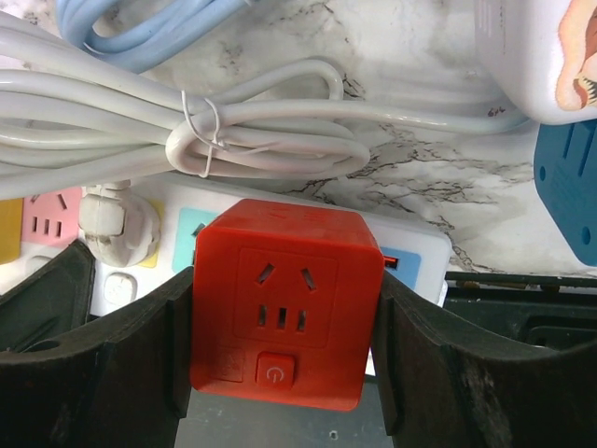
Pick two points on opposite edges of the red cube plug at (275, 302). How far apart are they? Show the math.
Real span ≈ 5.6 cm
Opposite edges: (193, 292), (374, 314)
Span in the image = √((374 - 193)² + (314 - 292)²) = 182 px
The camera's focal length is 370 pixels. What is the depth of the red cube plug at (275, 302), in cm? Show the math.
Depth = focal length · real span / span in the image = 370 · 5.6 / 182 = 11.4 cm
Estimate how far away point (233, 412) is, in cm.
45.3
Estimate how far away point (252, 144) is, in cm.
14.2
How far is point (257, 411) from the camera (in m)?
0.435
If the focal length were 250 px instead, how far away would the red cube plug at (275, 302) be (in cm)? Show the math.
Depth = focal length · real span / span in the image = 250 · 5.6 / 182 = 7.7 cm
